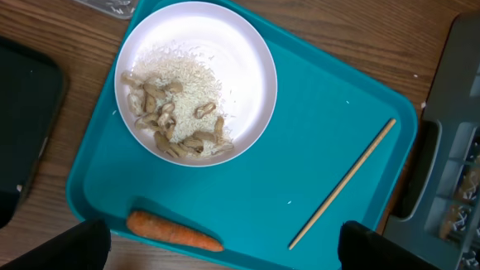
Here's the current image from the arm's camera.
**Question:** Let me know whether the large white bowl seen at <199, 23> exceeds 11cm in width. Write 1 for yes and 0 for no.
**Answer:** 1

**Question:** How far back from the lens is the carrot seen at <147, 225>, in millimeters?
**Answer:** Approximately 309mm.

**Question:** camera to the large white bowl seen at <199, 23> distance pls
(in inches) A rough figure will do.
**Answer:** Approximately 12in.

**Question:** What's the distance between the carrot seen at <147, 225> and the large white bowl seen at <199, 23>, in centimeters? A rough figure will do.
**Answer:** Approximately 24cm.

